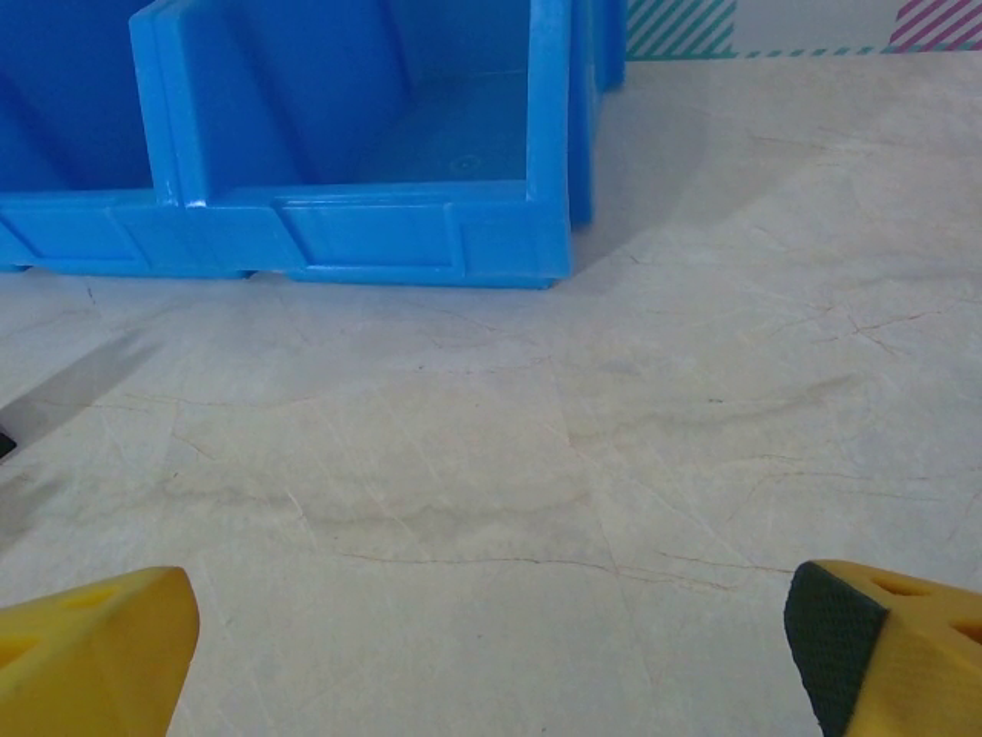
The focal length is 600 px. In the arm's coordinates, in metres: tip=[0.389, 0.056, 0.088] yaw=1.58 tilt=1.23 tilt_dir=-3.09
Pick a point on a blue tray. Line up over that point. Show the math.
Blue tray: pixel (379, 142)
Going straight down, the gripper lands at: (539, 725)
Error right in the picture ≈ -0.072 m
Error up in the picture ≈ 0.306 m
Picture right, in the arm's axes = (cos(yaw), sin(yaw)) = (cos(1.58), sin(1.58)) = (-0.009, 1.000)
Picture up, in the arm's axes = (-sin(yaw), cos(yaw)) = (-1.000, -0.009)
Move = error right · picture right + error up · picture up = -0.072 · (-0.009, 1.000) + 0.306 · (-1.000, -0.009) = (-0.305, -0.075) m
Goal = tip + move = (0.389, 0.056) + (-0.305, -0.075) = (0.084, -0.019) m
Distance to move = √((-0.305)² + (-0.075)²) = 0.314 m
Lined up to begin with (within 0.02 m)? 0.314 ≥ 0.02, so no
